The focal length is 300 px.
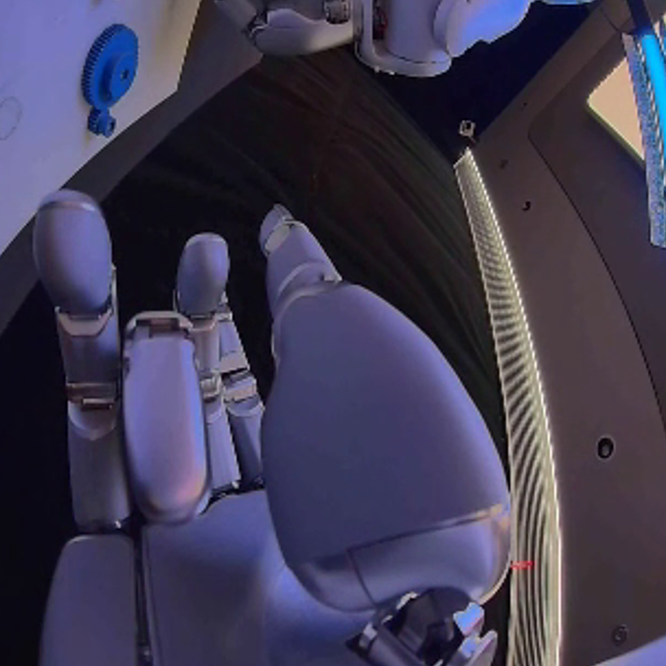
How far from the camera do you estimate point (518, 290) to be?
5.556 feet

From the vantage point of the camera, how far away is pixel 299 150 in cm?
110.1

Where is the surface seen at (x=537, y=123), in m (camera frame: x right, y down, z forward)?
(1.810, -1.385, 1.979)

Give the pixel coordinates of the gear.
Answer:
(110, 64)

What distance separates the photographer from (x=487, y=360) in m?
1.513

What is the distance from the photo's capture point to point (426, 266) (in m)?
1.429

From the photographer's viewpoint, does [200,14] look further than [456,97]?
No

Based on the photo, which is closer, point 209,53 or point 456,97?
point 209,53

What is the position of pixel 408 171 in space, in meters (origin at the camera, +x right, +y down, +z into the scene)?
(0.509, -0.830, 1.790)

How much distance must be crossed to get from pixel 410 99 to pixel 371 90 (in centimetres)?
54.0

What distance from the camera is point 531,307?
1.571 metres

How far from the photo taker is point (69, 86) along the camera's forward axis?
12.7cm

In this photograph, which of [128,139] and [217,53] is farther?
[217,53]

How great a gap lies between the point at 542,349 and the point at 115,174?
6.044ft

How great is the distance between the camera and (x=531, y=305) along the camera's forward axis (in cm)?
157.7

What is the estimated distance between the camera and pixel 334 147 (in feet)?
4.255

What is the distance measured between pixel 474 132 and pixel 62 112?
3.261m

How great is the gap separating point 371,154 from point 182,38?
1455 mm
